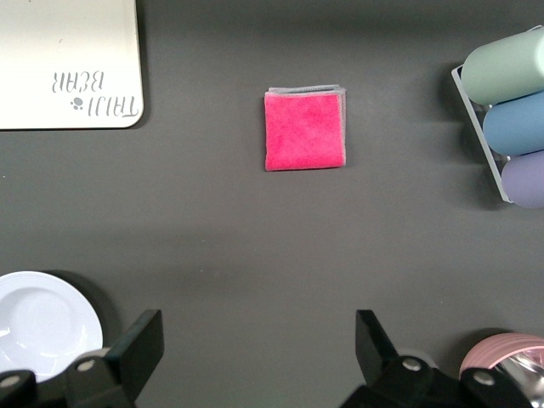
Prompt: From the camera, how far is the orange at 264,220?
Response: no orange in view

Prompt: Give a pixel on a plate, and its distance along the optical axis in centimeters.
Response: 44,327, 57.7cm

